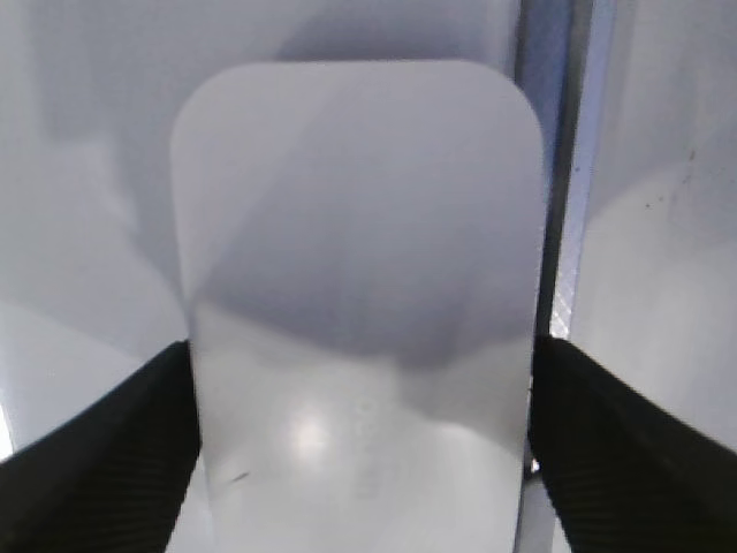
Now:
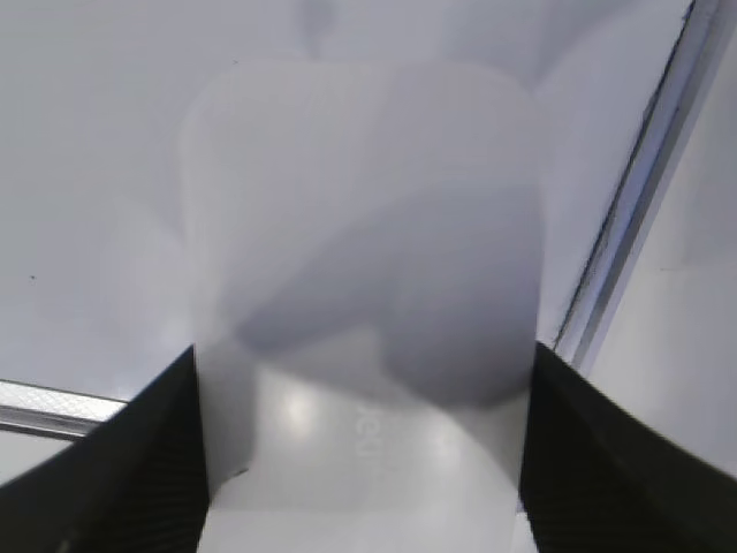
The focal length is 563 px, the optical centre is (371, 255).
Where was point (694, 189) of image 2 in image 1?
[672, 61]
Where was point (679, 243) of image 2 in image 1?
[671, 163]
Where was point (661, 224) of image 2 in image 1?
[626, 139]
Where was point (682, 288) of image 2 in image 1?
[697, 236]
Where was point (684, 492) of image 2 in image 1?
on the gripper
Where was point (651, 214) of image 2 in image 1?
[592, 131]
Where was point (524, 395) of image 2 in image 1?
on the gripper
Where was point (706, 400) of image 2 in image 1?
out of view
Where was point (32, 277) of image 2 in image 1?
out of view
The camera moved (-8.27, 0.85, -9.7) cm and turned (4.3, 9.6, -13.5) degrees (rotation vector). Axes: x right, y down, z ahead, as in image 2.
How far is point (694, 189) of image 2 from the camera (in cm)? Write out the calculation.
In image 1: (672, 61)
Lens distortion: small
Corrected for the turn = (672, 61) rotated by (-4.3, -9.6, 13.5) degrees = (584, 177)
Disparity in x = 584 − 694 = -110 px
Pixels from centre = 584 − 371 = 213 px
Depth = (focal length × move right − pixels from centre × move ahead) ÷ disparity = (563 × (-8.27) − 213 × (-9.7)) ÷ (-110) = (-4656.01 − (-2066.1)) ÷ (-110) = -2589.91 ÷ (-110) = 23.5 cm
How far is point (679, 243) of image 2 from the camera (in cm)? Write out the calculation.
In image 1: (671, 163)
Lens distortion: small
Corrected for the turn = (671, 163) rotated by (-4.3, -9.6, 13.5) degrees = (566, 267)
Disparity in x = 566 − 679 = -113 px
Pixels from centre = 566 − 371 = 195 px
Depth = (focal length × move right − pixels from centre × move ahead) ÷ disparity = (563 × (-8.27) − 195 × (-9.7)) ÷ (-113) = (-4656.01 − (-1891.5)) ÷ (-113) = -2764.51 ÷ (-113) = 24.5 cm
